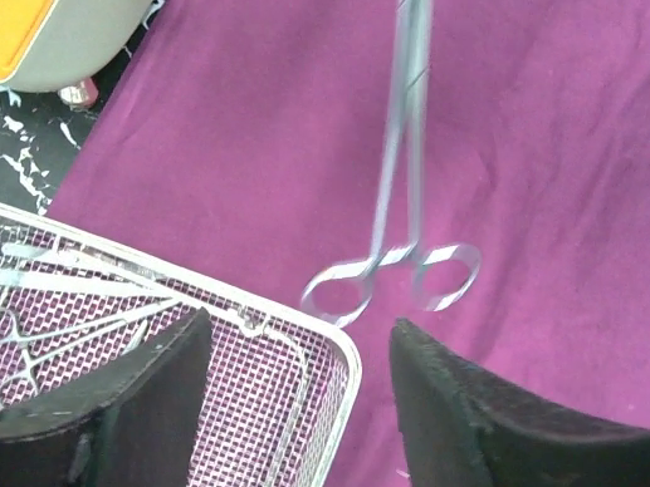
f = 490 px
**Depth of the spot at (307, 11) from the viewer? A rough figure will do.**
354 mm.

**Checking: how far is the spot at (487, 329) from my camera right now? A rough figure will do.**
About 332 mm from the camera.

**How far does the camera sit from the spot at (358, 300)? A rough figure will do.**
Maybe 331 mm.

**Estimate depth: the spot at (477, 442). A rough figure will do.**
Looks like 77 mm.

**Tell me the distance from the viewpoint to the spot at (76, 360). A rough figure will do.**
314 mm.

